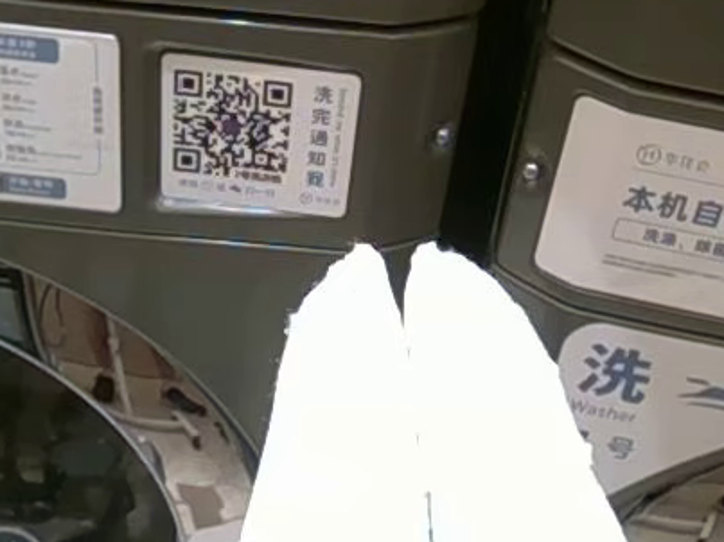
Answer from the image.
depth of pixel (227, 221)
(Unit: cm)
64.0 centimeters
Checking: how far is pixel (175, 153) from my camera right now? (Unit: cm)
61.4 centimeters
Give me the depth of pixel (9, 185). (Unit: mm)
624 millimeters
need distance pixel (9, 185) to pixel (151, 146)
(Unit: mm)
84 millimeters
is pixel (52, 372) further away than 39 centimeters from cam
yes
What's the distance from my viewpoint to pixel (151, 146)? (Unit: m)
0.610 meters
